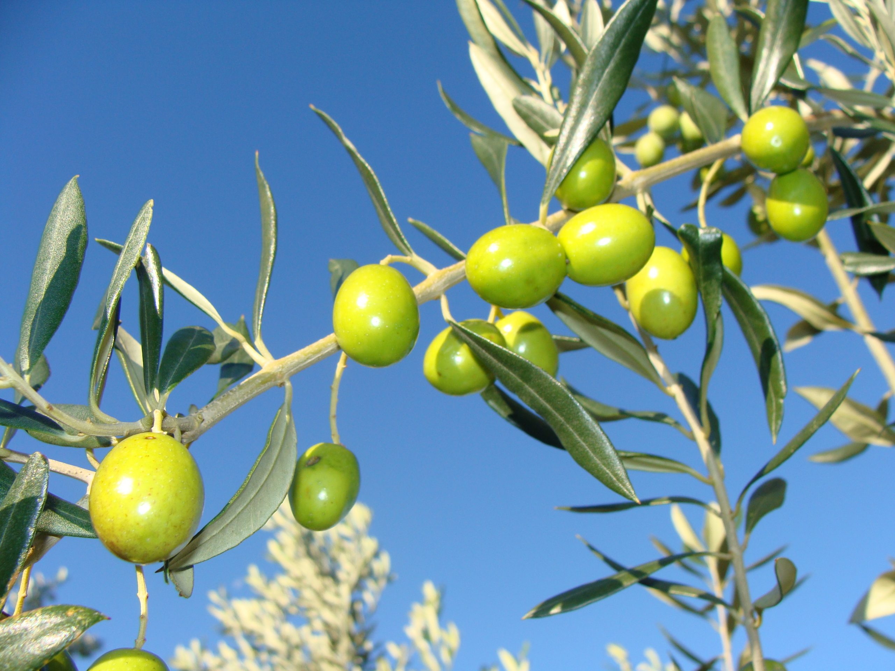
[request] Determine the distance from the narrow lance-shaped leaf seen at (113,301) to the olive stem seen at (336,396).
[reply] Around 51 mm, point to point.
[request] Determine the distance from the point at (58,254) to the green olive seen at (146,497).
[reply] Around 51 mm, point to point.
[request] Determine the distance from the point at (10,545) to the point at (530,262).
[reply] Around 102 mm, point to point.
